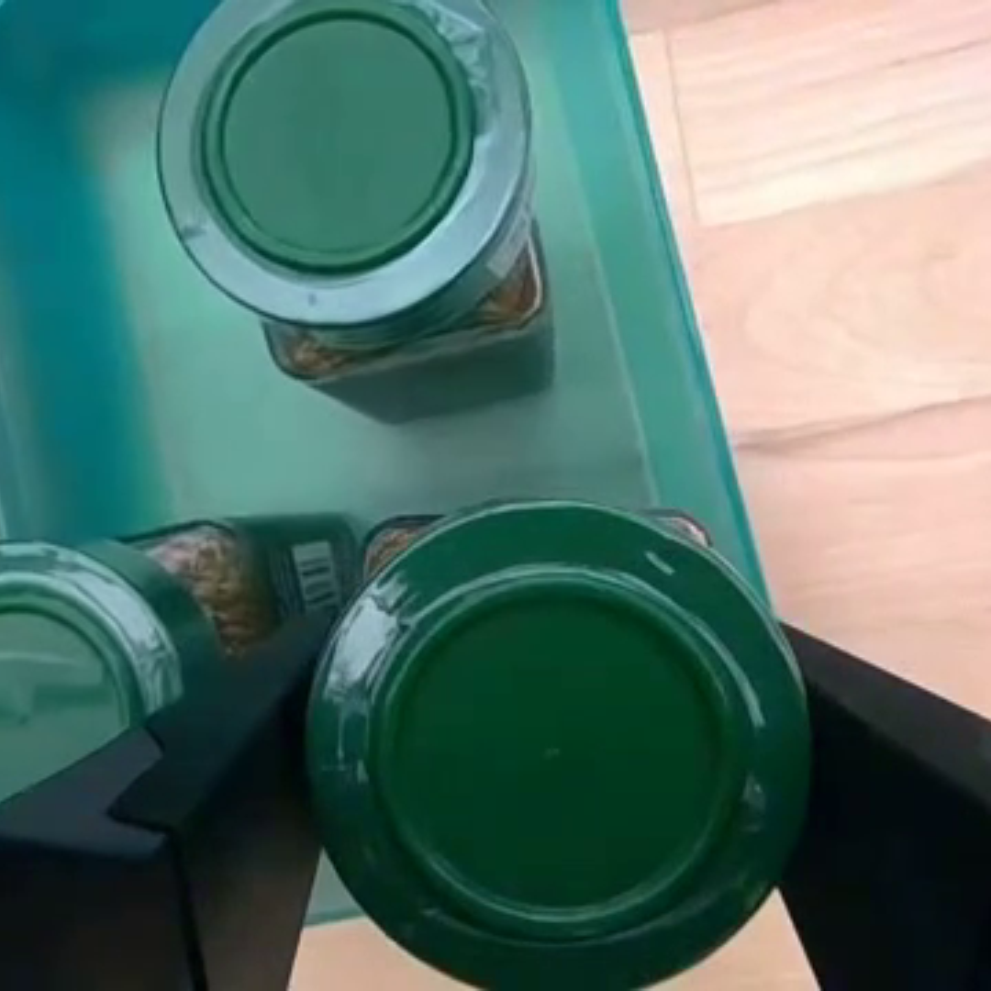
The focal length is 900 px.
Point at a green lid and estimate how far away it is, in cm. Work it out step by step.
Position in the image: (334, 139)
Endpoints: (199, 137), (472, 137)
Apparent size = 472 - 199 = 273 px
Real size ≈ 3.1 cm
Distance = focal length · real size / apparent size = 900 · 3.1 / 273 = 10.2 cm
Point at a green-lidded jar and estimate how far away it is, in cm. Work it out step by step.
Position in the image: (560, 714)
Endpoints: (309, 744), (807, 744)
Apparent size = 807 - 309 = 498 px
Real size ≈ 4.4 cm
Distance = focal length · real size / apparent size = 900 · 4.4 / 498 = 8.0 cm
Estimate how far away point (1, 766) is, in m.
0.108
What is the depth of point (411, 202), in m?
0.099
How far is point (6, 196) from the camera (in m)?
0.180
